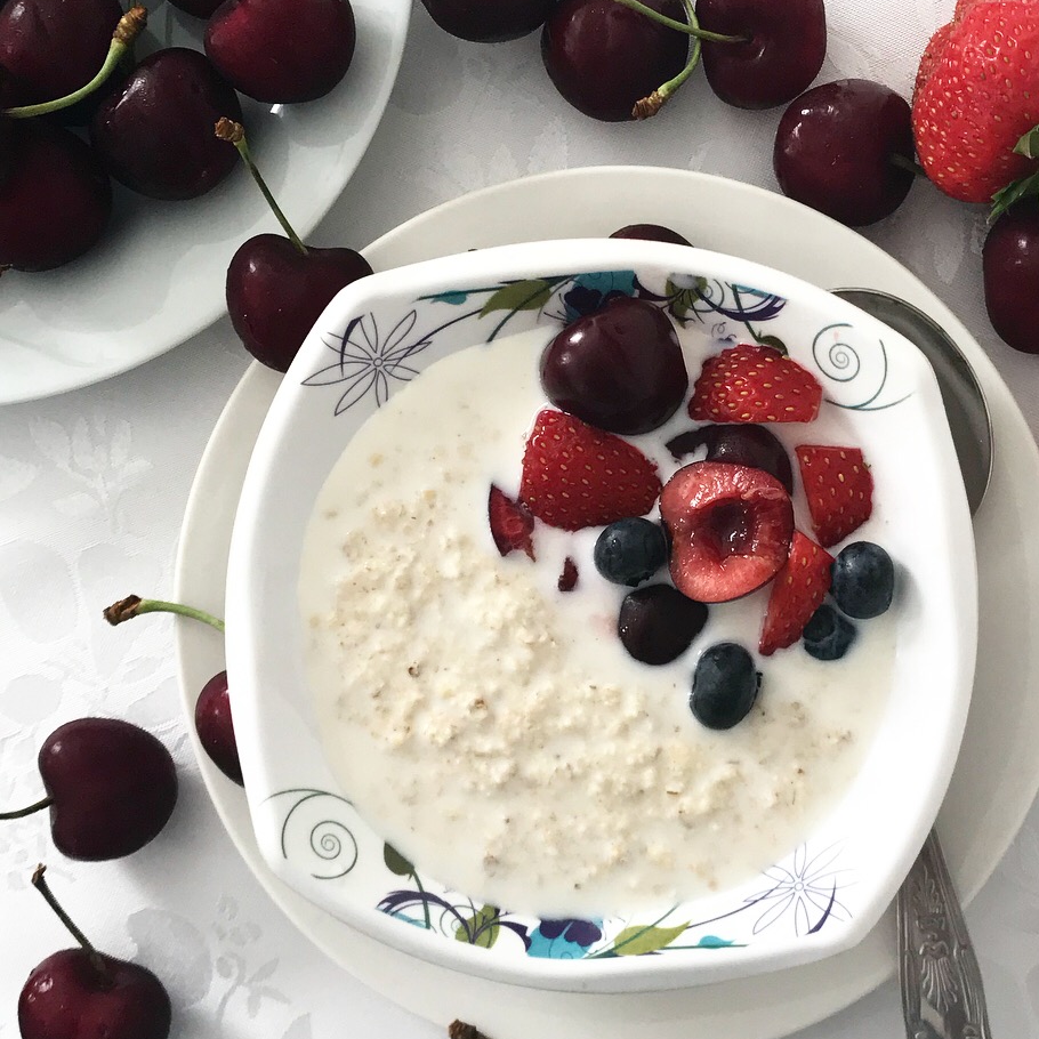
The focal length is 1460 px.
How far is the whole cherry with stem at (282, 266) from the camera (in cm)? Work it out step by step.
Opposite edges: (217, 120), (362, 279)
Physical size: about 3.9 cm
Size in the image = sqrt((362 - 217)^2 + (279 - 120)^2) = 215 px
Distance = focal length * physical size / size in the image = 1460 * 3.9 / 215 = 26.5 cm
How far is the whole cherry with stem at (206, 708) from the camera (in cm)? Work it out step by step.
Opposite edges: (107, 606), (241, 783)
Physical size: about 4.1 cm
Size in the image = sqrt((241 - 107)^2 + (783 - 606)^2) = 222 px
Distance = focal length * physical size / size in the image = 1460 * 4.1 / 222 = 27.0 cm
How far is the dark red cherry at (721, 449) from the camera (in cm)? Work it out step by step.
Opposite edges: (665, 444), (793, 482)
Physical size: about 2.3 cm
Size in the image = sqrt((793 - 665)^2 + (482 - 444)^2) = 134 px
Distance = focal length * physical size / size in the image = 1460 * 2.3 / 134 = 25.1 cm
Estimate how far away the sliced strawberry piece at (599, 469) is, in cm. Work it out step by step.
Opposite edges: (519, 483), (661, 483)
Physical size: about 2.4 cm
Size in the image = 661 - 519 = 142 px
Distance = focal length * physical size / size in the image = 1460 * 2.4 / 142 = 24.7 cm
